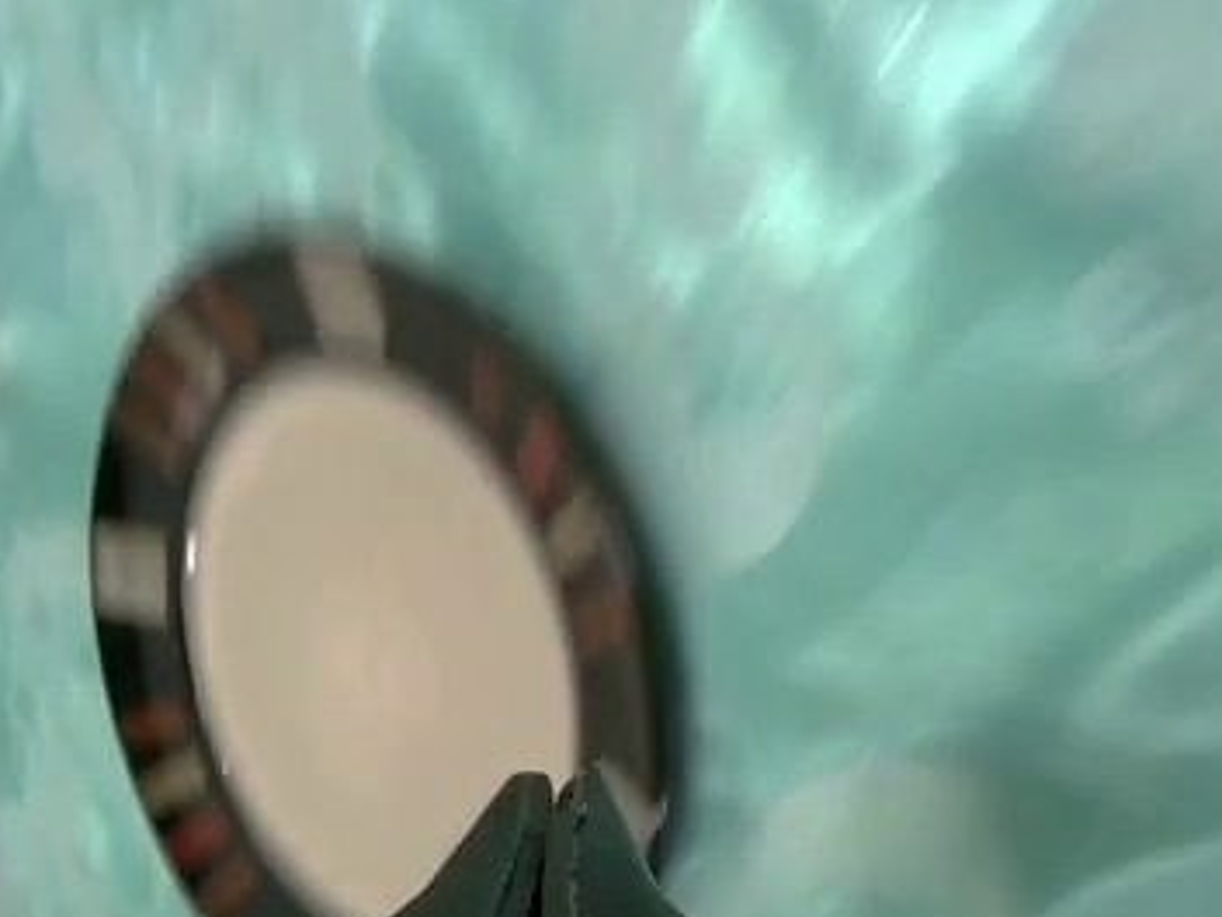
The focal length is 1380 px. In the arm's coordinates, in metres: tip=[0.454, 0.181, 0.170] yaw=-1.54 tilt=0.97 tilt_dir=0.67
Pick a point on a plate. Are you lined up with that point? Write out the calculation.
Plate: pixel (362, 626)
Going straight down, the gripper lands at: (1056, 635)
Error right in the picture ≈ -0.192 m
Error up in the picture ≈ -0.016 m
Picture right, in the arm's axes = (cos(yaw), sin(yaw)) = (cos(-1.54), sin(-1.54)) = (0.031, -1.000)
Picture up, in the arm's axes = (-sin(yaw), cos(yaw)) = (1.000, 0.031)
Move = error right * picture right + error up * picture up = -0.192 * (0.031, -1.000) + (-0.016) * (1.000, 0.031) = (-0.022, 0.192) m
Goal = tip + move = (0.454, 0.181) + (-0.022, 0.192) = (0.432, 0.373) m
Distance to move = sqrt((-0.022)^2 + 0.192^2) = 0.193 m
Lined up (within 0.02 m)? 0.193 >= 0.02, so no
